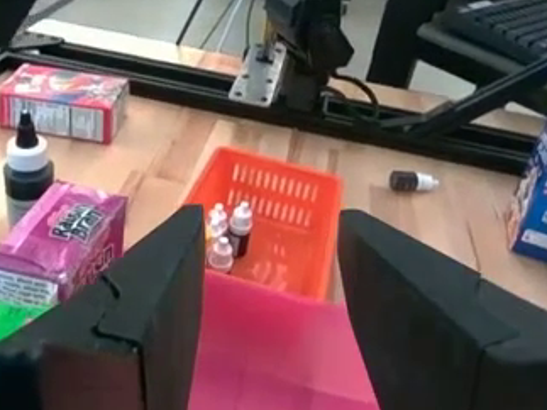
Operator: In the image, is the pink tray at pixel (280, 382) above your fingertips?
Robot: No
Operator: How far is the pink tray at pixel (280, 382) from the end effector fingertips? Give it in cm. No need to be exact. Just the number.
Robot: 28
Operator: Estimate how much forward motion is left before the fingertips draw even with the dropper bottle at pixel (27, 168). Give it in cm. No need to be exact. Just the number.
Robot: 25
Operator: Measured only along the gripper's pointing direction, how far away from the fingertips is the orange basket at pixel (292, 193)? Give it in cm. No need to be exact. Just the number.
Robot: 33
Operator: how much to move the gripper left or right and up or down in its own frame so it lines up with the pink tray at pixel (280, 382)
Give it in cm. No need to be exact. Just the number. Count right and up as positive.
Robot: 3, -22
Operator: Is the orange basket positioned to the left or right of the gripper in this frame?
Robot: right
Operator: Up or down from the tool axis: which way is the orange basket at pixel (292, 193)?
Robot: down
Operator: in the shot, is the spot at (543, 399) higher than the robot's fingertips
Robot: No
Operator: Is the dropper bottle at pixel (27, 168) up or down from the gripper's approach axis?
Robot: down
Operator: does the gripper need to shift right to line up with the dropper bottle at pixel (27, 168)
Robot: No
